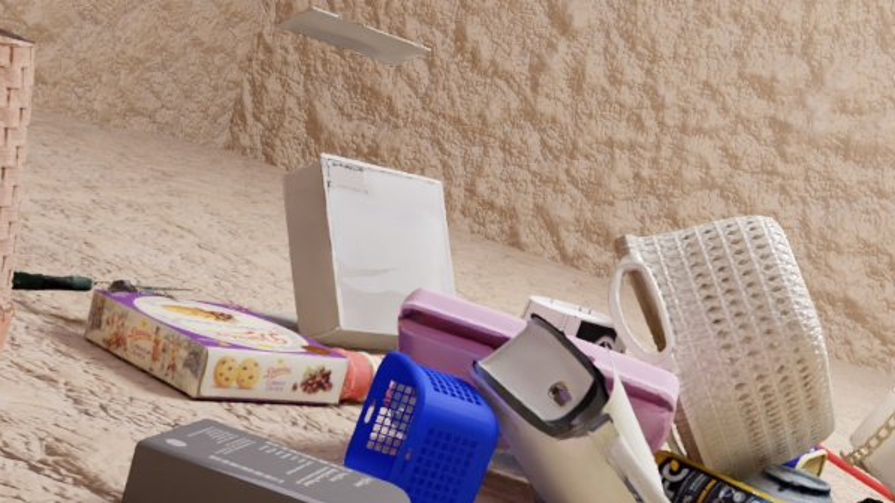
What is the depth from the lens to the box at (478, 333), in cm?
97.3
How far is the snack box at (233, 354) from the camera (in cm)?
105.9
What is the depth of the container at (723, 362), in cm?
109.9
